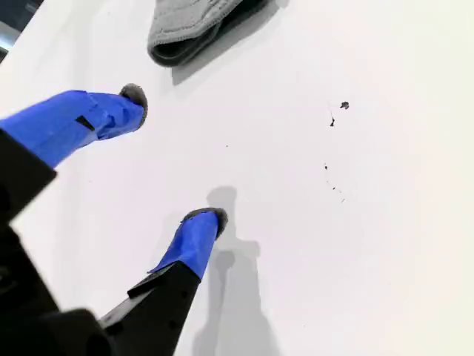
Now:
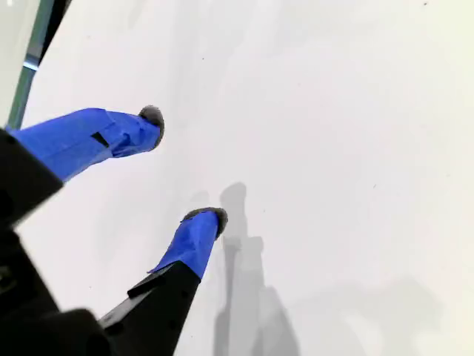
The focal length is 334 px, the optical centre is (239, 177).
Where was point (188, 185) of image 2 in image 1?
[80, 279]
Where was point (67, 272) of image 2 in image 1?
out of view
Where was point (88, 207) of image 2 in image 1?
out of view
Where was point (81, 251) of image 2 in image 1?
out of view
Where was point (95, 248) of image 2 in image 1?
out of view
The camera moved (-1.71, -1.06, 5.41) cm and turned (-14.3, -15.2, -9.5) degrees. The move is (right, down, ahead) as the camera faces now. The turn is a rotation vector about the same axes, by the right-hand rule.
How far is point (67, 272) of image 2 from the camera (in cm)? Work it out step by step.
Match in image 1: out of view, so can't triangulate
Depth ≈ 32.6 cm
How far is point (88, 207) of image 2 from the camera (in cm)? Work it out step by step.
Match in image 1: out of view, so can't triangulate
Depth ≈ 32.1 cm
